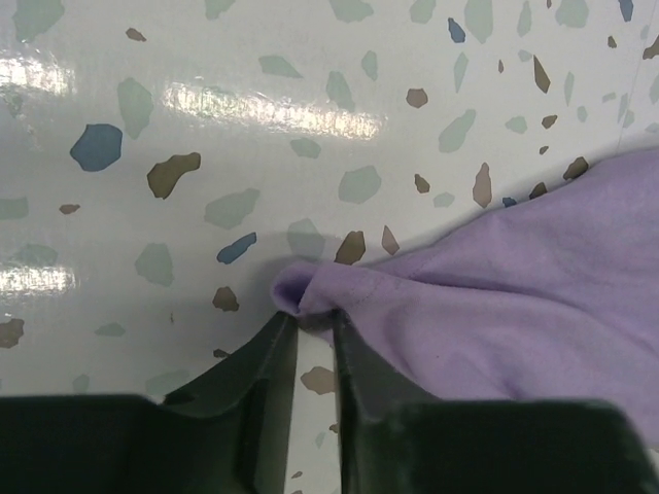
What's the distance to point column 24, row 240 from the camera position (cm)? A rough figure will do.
12 cm
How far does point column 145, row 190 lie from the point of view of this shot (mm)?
128 mm
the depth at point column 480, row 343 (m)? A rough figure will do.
0.20 m
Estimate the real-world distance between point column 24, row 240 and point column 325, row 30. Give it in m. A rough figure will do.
0.12 m
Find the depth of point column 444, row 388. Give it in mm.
194 mm
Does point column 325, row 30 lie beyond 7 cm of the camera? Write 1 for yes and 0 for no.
1
